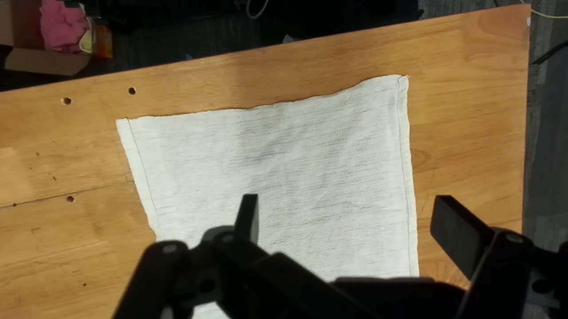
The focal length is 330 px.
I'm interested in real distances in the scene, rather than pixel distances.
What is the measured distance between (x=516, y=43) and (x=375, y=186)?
285 mm

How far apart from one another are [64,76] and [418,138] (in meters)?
1.120

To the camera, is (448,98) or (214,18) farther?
(214,18)

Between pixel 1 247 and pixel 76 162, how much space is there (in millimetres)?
163

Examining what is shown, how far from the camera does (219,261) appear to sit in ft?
0.354

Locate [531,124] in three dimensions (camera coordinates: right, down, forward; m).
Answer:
(1.176, -0.178, 1.558)

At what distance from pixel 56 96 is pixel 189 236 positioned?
0.250 meters

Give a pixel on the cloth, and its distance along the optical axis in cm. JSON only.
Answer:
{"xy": [284, 168], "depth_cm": 47.1}

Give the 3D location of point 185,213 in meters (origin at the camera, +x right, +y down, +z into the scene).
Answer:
(-0.144, 0.076, 0.468)

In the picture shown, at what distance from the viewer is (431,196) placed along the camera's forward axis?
1.689 feet

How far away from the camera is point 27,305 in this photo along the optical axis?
0.474 meters

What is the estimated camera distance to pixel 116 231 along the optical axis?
462mm

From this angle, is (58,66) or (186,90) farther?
(58,66)

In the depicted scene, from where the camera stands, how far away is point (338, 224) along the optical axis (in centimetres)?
50.6

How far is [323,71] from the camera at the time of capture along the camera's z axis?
443mm

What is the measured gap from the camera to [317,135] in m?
0.464

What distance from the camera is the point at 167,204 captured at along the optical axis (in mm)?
461

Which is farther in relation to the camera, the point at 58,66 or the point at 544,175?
the point at 544,175
